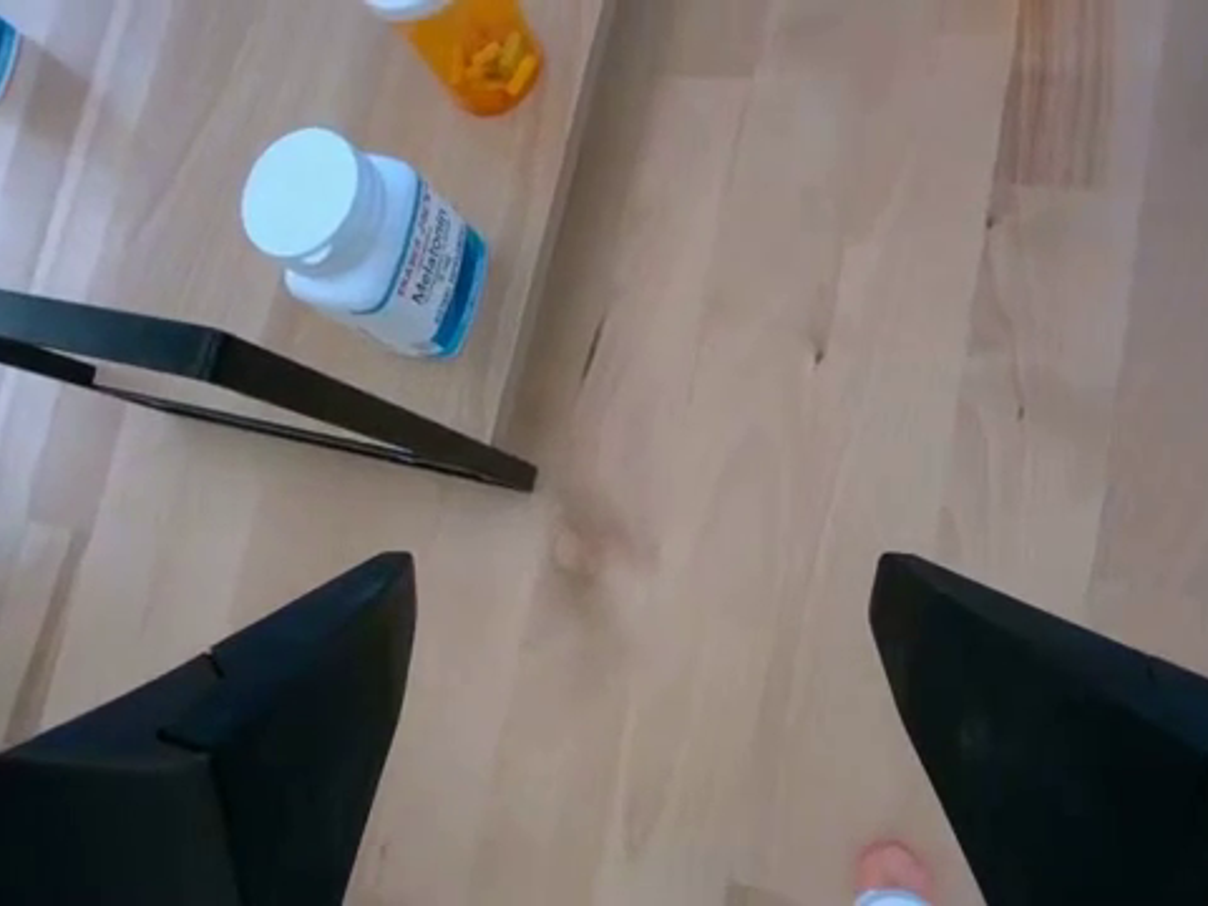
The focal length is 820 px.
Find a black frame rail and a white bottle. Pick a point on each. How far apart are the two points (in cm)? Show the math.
Black frame rail: pixel (23, 330), depth ≈ 18.0 cm
White bottle: pixel (371, 240), depth ≈ 23.8 cm
Difference in the image plane ≈ 7.3 cm
Depth difference = 23.8 − 18.0 = 5.8 cm
Total distance = √(difference in the image plane² + depth difference²) = √(7.3² + 5.8²) = 9.3 cm
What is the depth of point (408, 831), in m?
0.321
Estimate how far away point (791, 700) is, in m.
0.285
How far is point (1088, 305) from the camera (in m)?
0.276
